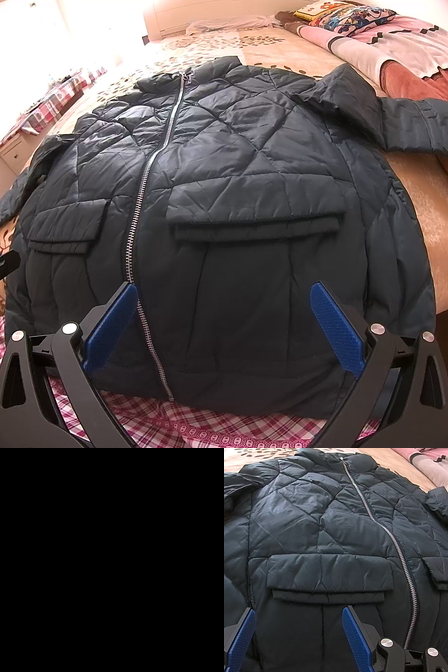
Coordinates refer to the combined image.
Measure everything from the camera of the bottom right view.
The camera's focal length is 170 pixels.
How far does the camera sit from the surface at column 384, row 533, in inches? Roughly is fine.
roughly 10 in
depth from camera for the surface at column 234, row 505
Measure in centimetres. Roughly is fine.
roughly 23 cm
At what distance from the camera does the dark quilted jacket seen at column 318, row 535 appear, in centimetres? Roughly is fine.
roughly 22 cm
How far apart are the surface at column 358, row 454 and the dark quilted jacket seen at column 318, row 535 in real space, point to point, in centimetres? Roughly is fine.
roughly 43 cm
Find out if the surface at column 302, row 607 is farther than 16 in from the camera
no
